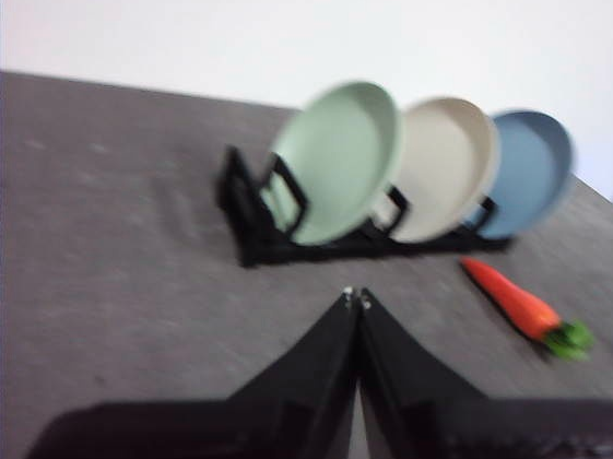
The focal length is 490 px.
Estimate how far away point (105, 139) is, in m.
0.62
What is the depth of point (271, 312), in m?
0.47
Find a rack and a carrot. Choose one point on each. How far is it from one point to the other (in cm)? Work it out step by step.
Rack: at (264, 243), depth ≈ 51.3 cm
Carrot: at (568, 340), depth ≈ 53.2 cm
Gap in the image plane ≈ 33.8 cm
Depth gap = 53.2 - 51.3 = 1.9 cm
Total distance = √(gap in the image plane² + depth gap²) = √(33.8² + 1.9²) = 33.9 cm
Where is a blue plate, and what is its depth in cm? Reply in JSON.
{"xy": [531, 181], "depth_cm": 70.3}
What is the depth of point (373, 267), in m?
0.58
